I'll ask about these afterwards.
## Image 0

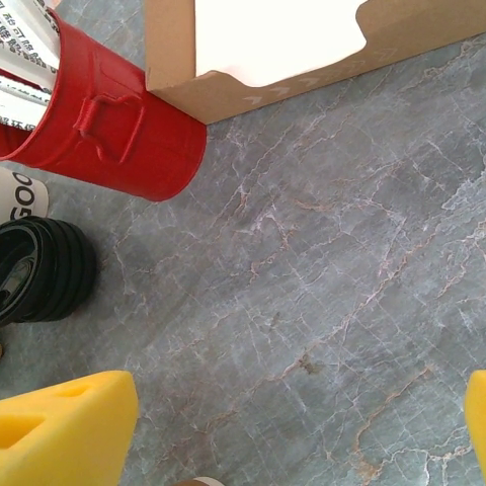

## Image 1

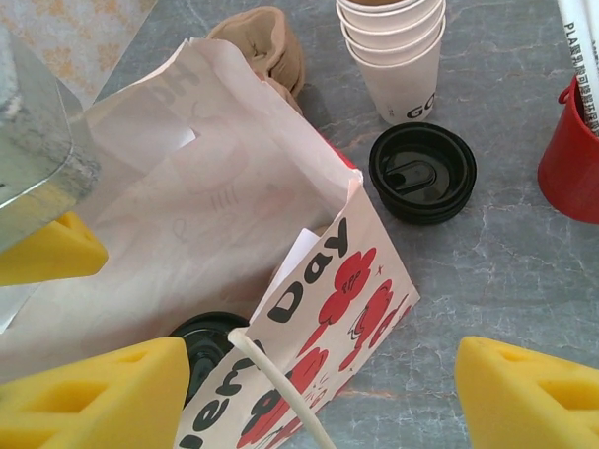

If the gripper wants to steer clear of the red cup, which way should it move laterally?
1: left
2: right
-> 1
